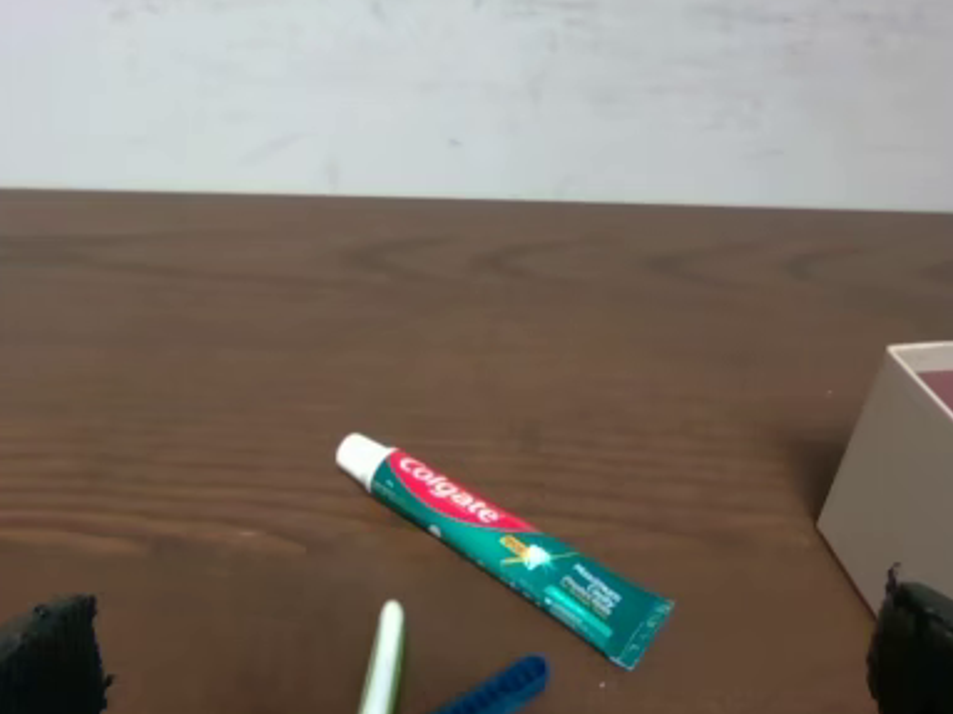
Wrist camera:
sensor-to-toothpaste tube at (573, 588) distance: 28.9cm
the toothpaste tube lateral position vs fingertips: Right 3.7cm
